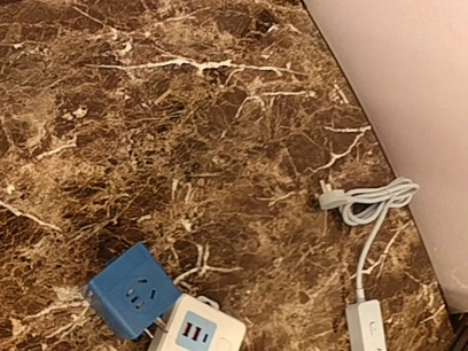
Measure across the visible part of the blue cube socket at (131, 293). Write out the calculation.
Physical size ~ 5.7 cm
Edges: (108, 265), (154, 319)
Apparent size = sqrt((154 - 108)**2 + (319 - 265)**2) = 71 px
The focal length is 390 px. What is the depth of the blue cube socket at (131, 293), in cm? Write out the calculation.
Depth = focal length * physical size / apparent size = 390 * 5.7 / 71 = 31.3 cm
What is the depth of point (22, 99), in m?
0.340
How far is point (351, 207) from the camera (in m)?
0.555
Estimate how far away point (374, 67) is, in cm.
65.7
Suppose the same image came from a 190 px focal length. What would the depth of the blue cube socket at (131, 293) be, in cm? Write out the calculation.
Depth = focal length * physical size / apparent size = 190 * 5.7 / 71 = 15.3 cm
